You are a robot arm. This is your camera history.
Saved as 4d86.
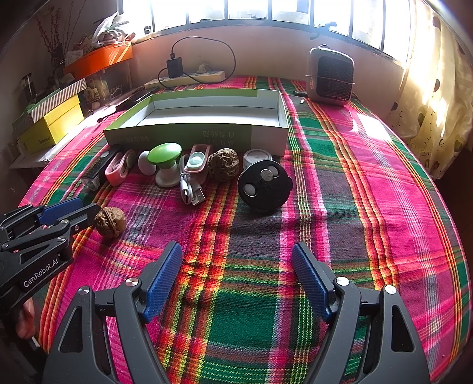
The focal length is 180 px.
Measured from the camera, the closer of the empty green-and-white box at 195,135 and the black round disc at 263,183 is the black round disc.
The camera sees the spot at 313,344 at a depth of 75 millimeters.
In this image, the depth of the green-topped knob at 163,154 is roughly 151 millimeters.
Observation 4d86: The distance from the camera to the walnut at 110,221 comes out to 114 millimeters.
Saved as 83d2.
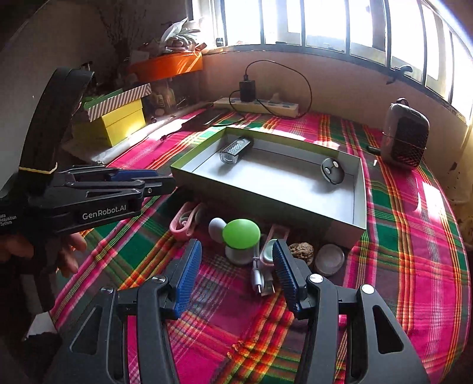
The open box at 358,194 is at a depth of 193 millimeters.
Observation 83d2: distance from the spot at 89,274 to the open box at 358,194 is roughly 347 millimeters
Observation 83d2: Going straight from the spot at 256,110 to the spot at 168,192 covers 408 millimeters.
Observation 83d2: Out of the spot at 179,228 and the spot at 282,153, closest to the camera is the spot at 179,228.
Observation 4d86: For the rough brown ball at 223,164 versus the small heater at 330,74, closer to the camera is the rough brown ball.
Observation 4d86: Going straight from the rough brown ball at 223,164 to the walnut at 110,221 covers 103 millimeters.
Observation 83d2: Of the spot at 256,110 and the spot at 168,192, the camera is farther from the spot at 256,110.
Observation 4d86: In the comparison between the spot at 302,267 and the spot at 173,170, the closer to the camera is the spot at 302,267.
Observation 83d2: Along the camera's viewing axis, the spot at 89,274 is 151 millimeters out.
